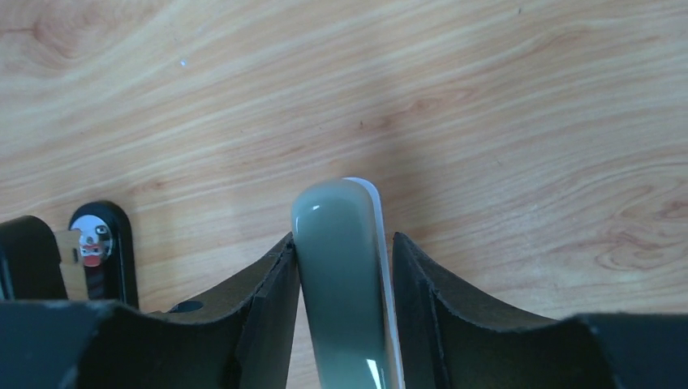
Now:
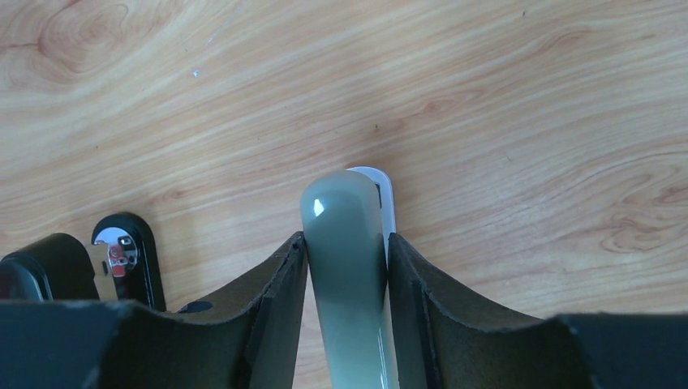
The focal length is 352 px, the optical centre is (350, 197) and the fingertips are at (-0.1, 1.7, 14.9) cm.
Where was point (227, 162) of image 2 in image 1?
[210, 154]
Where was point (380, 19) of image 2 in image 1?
[371, 13]
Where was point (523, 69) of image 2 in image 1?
[517, 68]
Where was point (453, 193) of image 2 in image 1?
[440, 196]
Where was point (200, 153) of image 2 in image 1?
[183, 144]
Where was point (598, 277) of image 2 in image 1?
[592, 296]
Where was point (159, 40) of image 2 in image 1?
[150, 28]
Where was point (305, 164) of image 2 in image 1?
[287, 159]
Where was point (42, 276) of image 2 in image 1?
[2, 260]
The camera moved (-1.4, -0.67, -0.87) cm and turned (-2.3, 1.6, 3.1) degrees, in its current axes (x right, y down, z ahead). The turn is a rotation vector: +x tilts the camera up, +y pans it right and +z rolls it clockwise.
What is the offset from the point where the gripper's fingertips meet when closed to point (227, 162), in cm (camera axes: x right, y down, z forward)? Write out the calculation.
In image 1: (210, 154)
Lens distortion: small
With the camera's turn undone = (210, 154) rotated by (2.3, -1.6, -3.1) degrees = (195, 147)
Shift in x = 195 - 227 = -32 px
Pixels from centre = 195 - 350 = -155 px
Depth = (focal length * move right - pixels from centre * move ahead) / shift = (352 * (-1.4) - (-155) * (-0.87)) / (-32) = (-492.8 - 134.85) / (-32) = -627.65 / (-32) = 19.6 cm
Right of the camera = (x - centre x) * depth / focal length = (227 - 350) * 19.6 / 352 = -6.8 cm
Down from the camera = (y - centre y) * depth / focal length = (162 - 197) * 19.6 / 352 = -1.9 cm
From the fingertips = (right, down, depth) - fingertips = (-6.8, -1.9, 19.6) - (-0.1, 1.7, 14.9) = (-6.7, -3.6, 4.7) cm
Would closing now pinch that exact spot? no
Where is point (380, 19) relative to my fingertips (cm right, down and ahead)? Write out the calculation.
In image 1: (371, 13)
Lens distortion: small
With the camera's turn undone = (371, 13) rotated by (2.3, -1.6, -3.1) degrees = (351, -6)
Shift in x = 351 - 380 = -29 px
Pixels from centre = 351 - 350 = 1 px
Depth = (focal length * move right - pixels from centre * move ahead) / shift = (352 * (-1.4) - 1 * (-0.87)) / (-29) = (-492.8 - (-0.87)) / (-29) = -491.93 / (-29) = 17.0 cm
Right of the camera = (x - centre x) * depth / focal length = (380 - 350) * 17.0 / 352 = 1.4 cm
Down from the camera = (y - centre y) * depth / focal length = (19 - 197) * 17.0 / 352 = -8.6 cm
From the fingertips = (right, down, depth) - fingertips = (1.4, -8.6, 17.0) - (-0.1, 1.7, 14.9) = (1.5, -10.3, 2.1) cm
Would closing now pinch that exact spot? no
